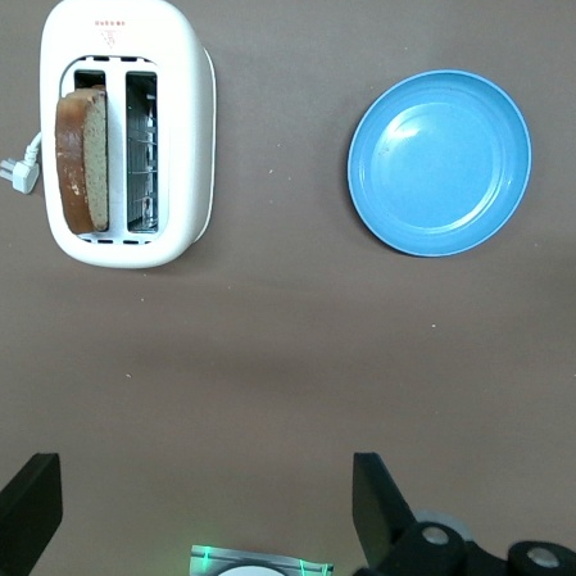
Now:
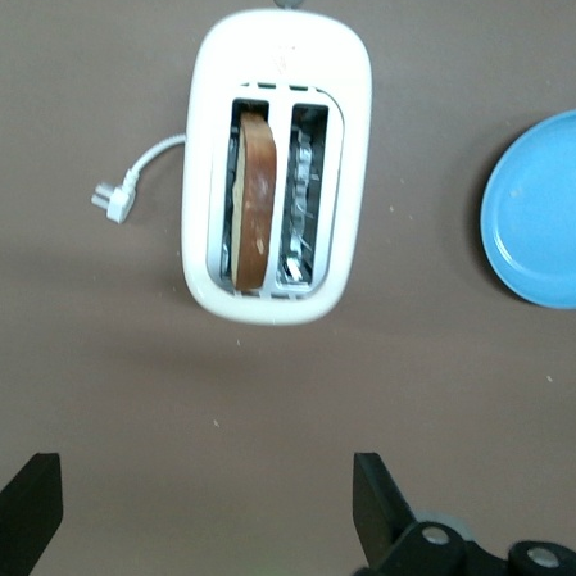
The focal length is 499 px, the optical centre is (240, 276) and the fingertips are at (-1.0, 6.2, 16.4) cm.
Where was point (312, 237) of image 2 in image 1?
[156, 190]
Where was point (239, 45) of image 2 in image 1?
[74, 23]
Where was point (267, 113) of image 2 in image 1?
[105, 82]
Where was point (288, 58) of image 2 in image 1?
[115, 33]
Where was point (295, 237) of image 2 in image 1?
[146, 192]
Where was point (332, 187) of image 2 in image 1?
[166, 144]
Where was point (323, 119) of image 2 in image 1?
[155, 85]
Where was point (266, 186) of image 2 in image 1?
[74, 138]
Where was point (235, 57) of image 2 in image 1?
[72, 34]
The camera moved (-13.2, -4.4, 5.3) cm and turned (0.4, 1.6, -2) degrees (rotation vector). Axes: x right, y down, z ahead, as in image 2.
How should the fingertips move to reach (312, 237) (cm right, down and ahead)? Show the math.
Same point in image 1: (156, 190)
Lens distortion: small
Corrected for the turn = (156, 190) rotated by (-0.4, -1.6, 2) degrees = (145, 190)
Parallax in x = 145 - 312 = -167 px
Pixels from centre = 145 - 240 = -95 px
Depth = (focal length · move right - pixels from centre · move ahead) / parallax = (499 · (-13.2) - (-95) · 5.3) / (-167) = (-6586.8 - (-503.5)) / (-167) = -6083.3 / (-167) = 36.4 cm
Right of the camera = (x - centre x) · depth / focal length = (312 - 240) · 36.4 / 499 = 5.3 cm
Down from the camera = (y - centre y) · depth / focal length = (237 - 276) · 36.4 / 499 = -2.8 cm
From the fingertips = (right, down, depth) - fingertips = (5.3, -2.8, 36.4) - (-1.0, 6.2, 16.4) = (6.3, -9.0, 20.0) cm
Between the fingers? no
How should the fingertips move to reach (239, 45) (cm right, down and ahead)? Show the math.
Same point in image 1: (74, 23)
Lens distortion: small
Corrected for the turn = (74, 23) rotated by (-0.4, -1.6, 2) degrees = (68, 19)
Parallax in x = 68 - 239 = -171 px
Pixels from centre = 68 - 240 = -172 px
Depth = (focal length · move right - pixels from centre · move ahead) / parallax = (499 · (-13.2) - (-172) · 5.3) / (-171) = (-6586.8 - (-911.6)) / (-171) = -5675.2 / (-171) = 33.2 cm
Right of the camera = (x - centre x) · depth / focal length = (239 - 240) · 33.2 / 499 = -0.1 cm
Down from the camera = (y - centre y) · depth / focal length = (45 - 276) · 33.2 / 499 = -15.4 cm
From the fingertips = (right, down, depth) - fingertips = (-0.1, -15.4, 33.2) - (-1.0, 6.2, 16.4) = (0.9, -21.6, 16.8) cm
Between the fingers? no
